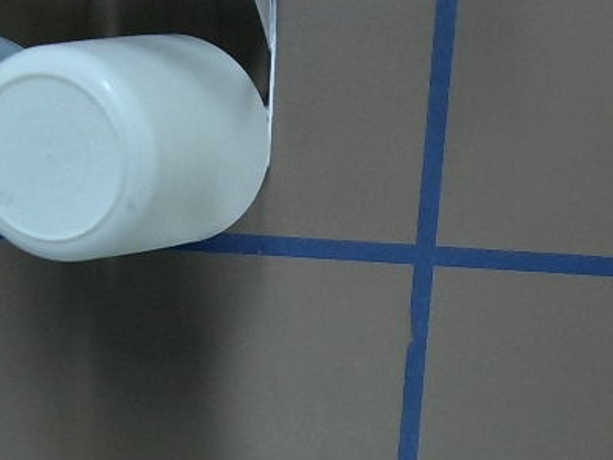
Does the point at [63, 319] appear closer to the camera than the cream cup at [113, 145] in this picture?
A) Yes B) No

B)

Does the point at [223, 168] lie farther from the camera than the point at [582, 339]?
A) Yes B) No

B)

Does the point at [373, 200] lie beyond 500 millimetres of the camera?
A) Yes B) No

B)

